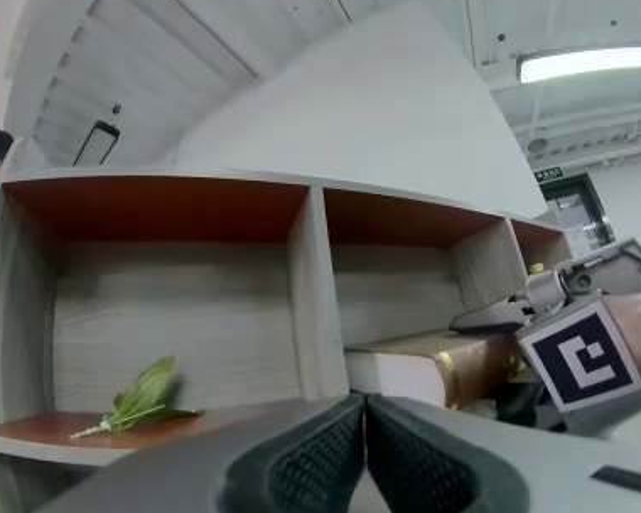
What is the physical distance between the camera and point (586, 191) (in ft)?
6.976

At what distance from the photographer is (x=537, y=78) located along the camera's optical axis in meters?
1.044

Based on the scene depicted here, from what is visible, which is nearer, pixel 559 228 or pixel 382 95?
pixel 559 228

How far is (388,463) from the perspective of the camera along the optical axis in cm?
8.1

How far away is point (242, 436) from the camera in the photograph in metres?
0.071

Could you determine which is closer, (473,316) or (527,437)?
(527,437)

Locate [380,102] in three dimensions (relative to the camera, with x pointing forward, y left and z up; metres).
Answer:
(0.943, -0.229, 0.639)

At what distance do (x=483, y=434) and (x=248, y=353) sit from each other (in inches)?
10.54

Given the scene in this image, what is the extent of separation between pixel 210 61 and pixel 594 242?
421.7cm

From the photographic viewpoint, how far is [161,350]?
256 mm

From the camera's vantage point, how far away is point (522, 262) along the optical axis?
0.302 metres

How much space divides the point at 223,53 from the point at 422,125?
55.41 inches

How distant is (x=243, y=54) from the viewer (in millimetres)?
1242

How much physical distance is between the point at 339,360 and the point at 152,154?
2592 millimetres

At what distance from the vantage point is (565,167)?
2101 mm

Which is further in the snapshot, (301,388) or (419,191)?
(419,191)

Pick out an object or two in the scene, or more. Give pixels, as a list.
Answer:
- book [430,367]

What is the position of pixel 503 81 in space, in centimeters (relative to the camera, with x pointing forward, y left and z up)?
(135.0, -125.9, 129.6)
